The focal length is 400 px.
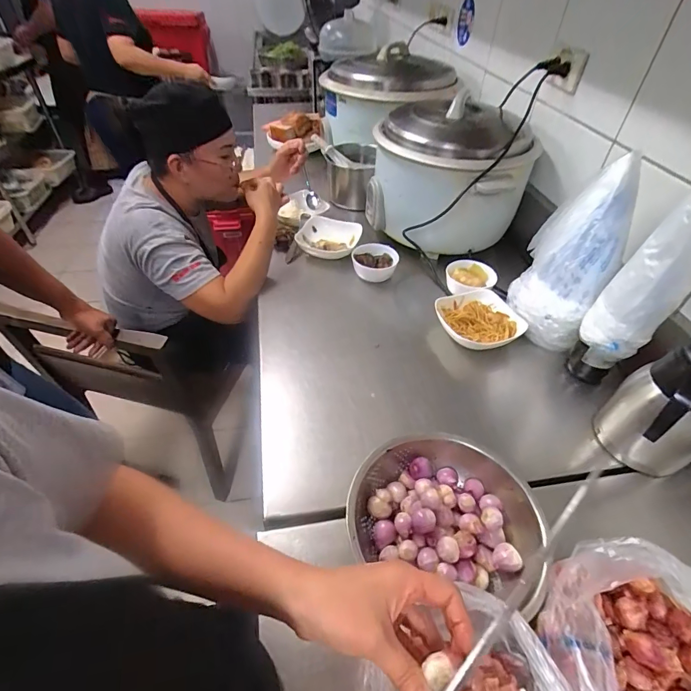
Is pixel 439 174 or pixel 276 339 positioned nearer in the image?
pixel 276 339

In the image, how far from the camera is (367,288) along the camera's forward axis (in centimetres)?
94.5

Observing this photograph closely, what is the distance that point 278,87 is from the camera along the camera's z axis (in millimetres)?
2292

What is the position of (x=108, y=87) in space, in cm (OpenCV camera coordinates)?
(-102.7, -111.6, 172.3)

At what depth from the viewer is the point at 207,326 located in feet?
3.471

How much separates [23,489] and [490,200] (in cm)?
91.4

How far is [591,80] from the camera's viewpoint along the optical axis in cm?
86.9

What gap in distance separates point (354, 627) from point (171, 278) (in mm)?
749

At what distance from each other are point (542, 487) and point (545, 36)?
1.336 m

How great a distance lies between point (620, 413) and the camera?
2.033ft

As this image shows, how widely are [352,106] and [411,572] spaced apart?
1.330 meters

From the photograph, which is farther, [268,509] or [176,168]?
[176,168]

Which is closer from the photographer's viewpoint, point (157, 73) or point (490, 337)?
point (490, 337)

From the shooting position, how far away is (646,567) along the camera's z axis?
1.237 ft

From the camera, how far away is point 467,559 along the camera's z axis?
47.7cm

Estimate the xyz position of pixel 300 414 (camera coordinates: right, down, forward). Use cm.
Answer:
(-7.3, 11.1, 64.0)

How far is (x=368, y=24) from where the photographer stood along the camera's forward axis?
229.9cm

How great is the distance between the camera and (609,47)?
0.819 m

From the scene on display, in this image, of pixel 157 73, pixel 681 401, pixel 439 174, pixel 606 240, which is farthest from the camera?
pixel 157 73

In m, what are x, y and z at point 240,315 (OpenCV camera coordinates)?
(-0.246, -0.071, 0.932)

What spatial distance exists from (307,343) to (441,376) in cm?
26.5

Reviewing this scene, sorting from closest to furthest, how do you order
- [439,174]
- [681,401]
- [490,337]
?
[681,401] → [490,337] → [439,174]

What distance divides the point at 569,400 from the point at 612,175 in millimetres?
402
